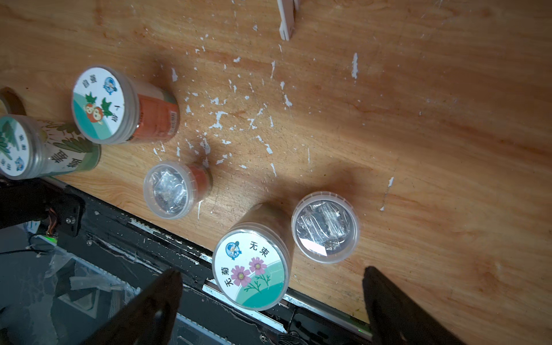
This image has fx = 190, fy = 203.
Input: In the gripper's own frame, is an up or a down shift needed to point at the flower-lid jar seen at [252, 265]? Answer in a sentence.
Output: For pointing at the flower-lid jar seen at [252, 265], the required vertical shift in the gripper's own frame is down.
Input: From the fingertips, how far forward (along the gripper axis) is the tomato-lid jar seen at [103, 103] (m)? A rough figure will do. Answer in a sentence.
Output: For the fingertips to be even with the tomato-lid jar seen at [103, 103], the arm must advance 0.16m.
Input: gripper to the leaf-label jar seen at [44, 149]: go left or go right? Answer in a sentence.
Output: The leaf-label jar seen at [44, 149] is positioned to the gripper's left.
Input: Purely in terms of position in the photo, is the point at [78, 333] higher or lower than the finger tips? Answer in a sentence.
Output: The point at [78, 333] is lower in the photo.
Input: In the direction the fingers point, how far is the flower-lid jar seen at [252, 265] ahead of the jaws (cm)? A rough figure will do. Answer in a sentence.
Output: In the pointing direction, the distance still to close between the jaws and the flower-lid jar seen at [252, 265] is 7cm.
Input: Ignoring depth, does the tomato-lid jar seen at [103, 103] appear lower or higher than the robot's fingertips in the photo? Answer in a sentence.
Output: In the photo, the tomato-lid jar seen at [103, 103] appears higher than the robot's fingertips.
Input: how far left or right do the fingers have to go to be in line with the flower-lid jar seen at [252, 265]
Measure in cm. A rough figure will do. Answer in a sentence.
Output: To be in line with the flower-lid jar seen at [252, 265], the fingertips should slide 2cm to the left.
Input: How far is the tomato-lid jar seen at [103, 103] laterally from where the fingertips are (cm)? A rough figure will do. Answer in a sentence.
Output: I need to move sideways to line up with the tomato-lid jar seen at [103, 103], and the move is 19cm to the left.
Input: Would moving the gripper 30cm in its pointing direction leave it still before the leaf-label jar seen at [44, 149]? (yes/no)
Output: No.
